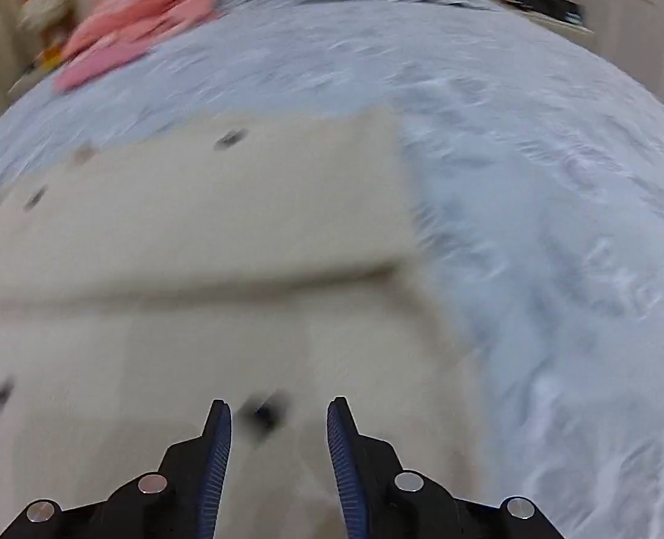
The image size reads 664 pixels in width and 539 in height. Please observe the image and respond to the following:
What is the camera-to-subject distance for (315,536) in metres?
0.117

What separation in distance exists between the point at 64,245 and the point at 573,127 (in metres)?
0.548

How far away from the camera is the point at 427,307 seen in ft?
0.602

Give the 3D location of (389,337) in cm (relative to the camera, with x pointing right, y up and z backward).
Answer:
(2.7, -3.1, -17.5)

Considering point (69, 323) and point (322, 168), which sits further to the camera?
point (322, 168)

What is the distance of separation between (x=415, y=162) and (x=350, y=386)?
208 millimetres

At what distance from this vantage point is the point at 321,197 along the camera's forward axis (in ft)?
0.837

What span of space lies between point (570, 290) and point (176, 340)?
23.7cm

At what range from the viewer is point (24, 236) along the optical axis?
26.4cm

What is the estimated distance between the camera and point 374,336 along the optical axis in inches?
6.93

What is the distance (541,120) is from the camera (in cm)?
37.3

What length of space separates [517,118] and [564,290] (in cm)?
25.2

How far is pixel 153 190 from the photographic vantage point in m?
0.282

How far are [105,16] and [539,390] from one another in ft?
4.667

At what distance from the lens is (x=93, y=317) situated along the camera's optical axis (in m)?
0.193

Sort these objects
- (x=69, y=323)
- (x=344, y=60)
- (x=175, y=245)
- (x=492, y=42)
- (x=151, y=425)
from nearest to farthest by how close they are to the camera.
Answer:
1. (x=151, y=425)
2. (x=69, y=323)
3. (x=175, y=245)
4. (x=344, y=60)
5. (x=492, y=42)

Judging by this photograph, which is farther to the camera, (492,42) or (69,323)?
(492,42)

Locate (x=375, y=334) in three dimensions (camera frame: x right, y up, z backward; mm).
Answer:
(21, -30, -177)

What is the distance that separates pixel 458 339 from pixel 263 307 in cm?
10.3

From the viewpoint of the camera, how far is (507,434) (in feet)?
0.502

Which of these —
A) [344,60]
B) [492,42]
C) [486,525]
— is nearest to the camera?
[486,525]

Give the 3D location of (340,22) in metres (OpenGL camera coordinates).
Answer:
(0.040, 0.555, -0.718)

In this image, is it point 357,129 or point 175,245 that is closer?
point 175,245
